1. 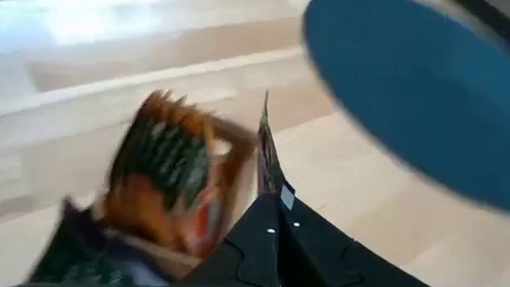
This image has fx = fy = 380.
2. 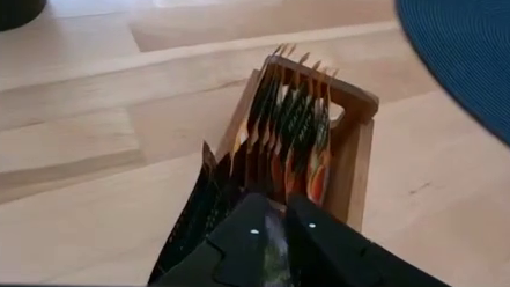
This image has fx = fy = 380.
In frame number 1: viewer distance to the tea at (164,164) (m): 0.186
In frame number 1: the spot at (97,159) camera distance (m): 0.251
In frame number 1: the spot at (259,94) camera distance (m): 0.347
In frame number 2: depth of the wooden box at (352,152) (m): 0.216
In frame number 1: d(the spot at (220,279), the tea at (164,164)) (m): 0.135
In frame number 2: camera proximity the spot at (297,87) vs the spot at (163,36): spot at (297,87)
